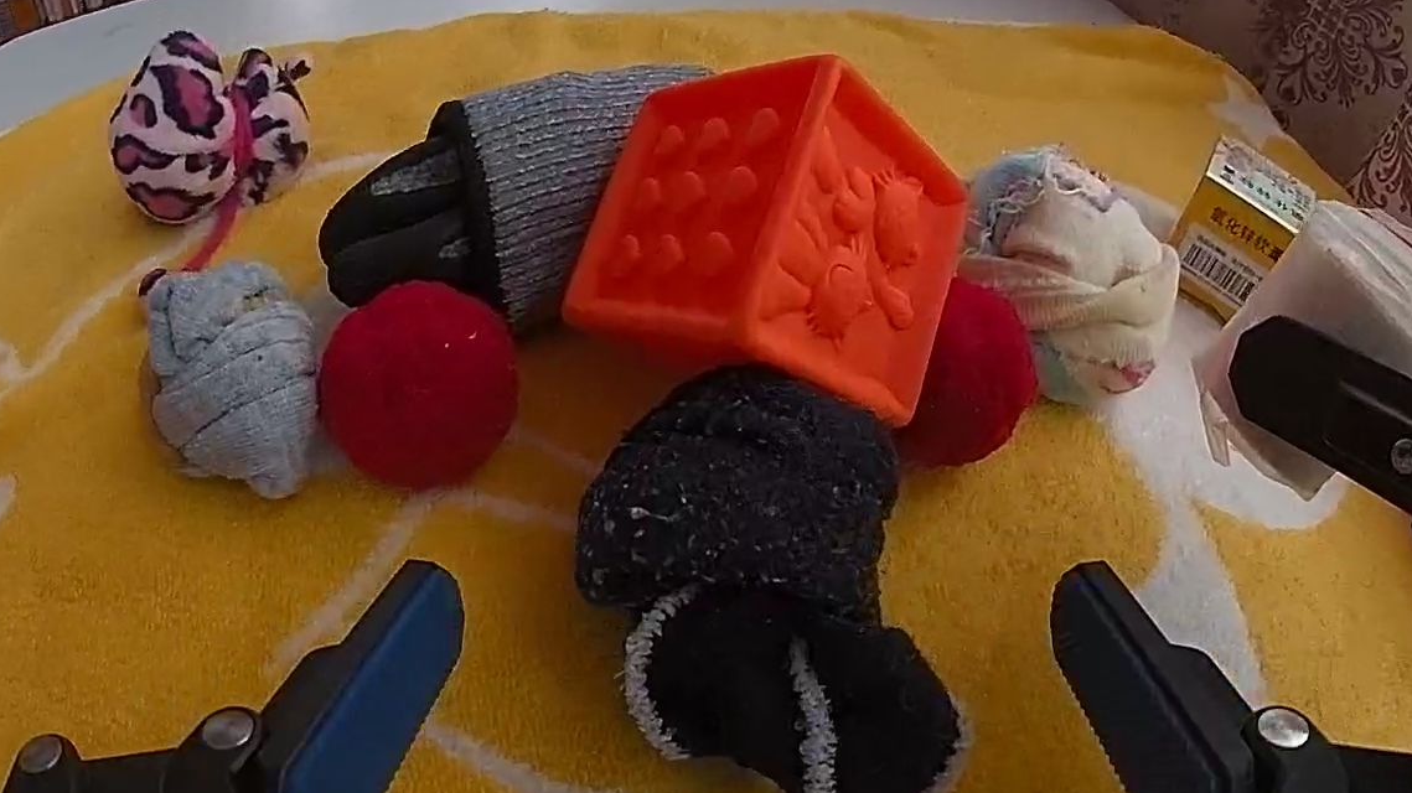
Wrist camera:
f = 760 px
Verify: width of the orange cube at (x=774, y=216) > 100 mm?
no
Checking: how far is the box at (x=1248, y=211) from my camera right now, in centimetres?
approximately 20.5 cm
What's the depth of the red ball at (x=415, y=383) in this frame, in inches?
approximately 5.2 in
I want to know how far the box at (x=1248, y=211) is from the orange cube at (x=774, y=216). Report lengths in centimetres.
approximately 17.9 cm
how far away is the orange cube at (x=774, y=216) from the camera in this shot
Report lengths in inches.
approximately 4.7 in
